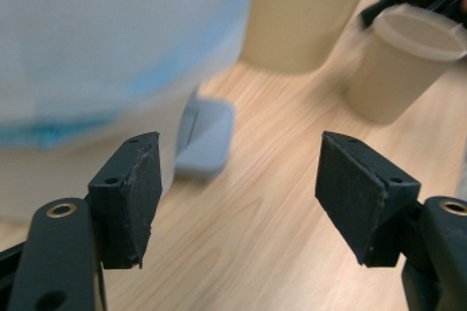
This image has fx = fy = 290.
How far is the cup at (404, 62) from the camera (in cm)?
24.4
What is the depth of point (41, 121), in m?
0.09
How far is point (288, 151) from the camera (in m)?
0.25
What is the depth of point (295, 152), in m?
0.25
